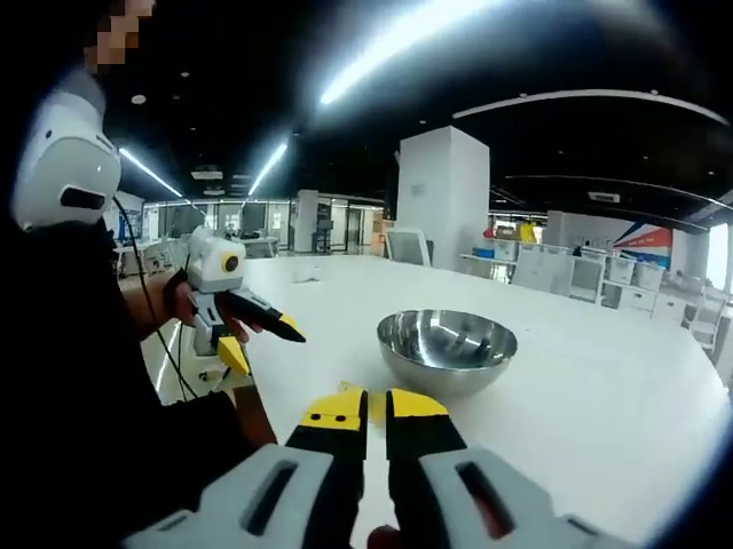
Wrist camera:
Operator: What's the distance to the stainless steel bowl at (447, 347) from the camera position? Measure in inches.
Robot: 14.0
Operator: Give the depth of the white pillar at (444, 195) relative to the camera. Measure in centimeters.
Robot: 300.2
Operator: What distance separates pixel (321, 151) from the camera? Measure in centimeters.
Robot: 434.2
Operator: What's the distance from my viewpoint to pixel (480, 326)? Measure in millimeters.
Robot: 353
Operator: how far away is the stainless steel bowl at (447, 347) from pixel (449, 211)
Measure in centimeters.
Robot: 290.0
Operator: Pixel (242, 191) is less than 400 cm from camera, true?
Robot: No
